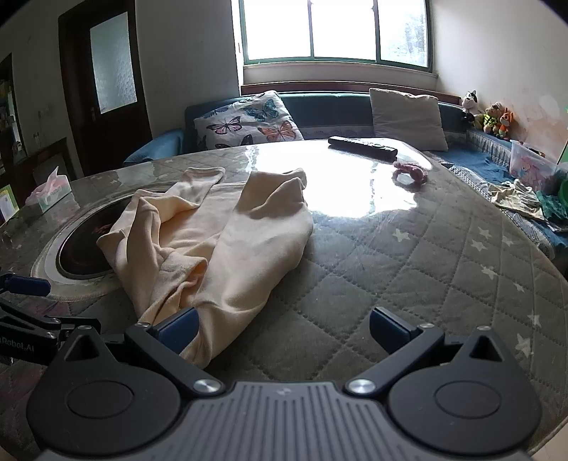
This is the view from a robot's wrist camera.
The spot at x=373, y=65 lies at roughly 210 cm from the camera.
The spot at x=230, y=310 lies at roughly 18 cm from the camera.
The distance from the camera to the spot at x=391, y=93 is 159 cm.
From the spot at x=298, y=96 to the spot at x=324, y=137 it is 36 cm.
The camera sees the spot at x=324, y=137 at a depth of 182 cm.
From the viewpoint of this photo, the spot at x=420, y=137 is 165 cm away.
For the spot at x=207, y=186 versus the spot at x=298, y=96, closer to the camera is the spot at x=207, y=186.
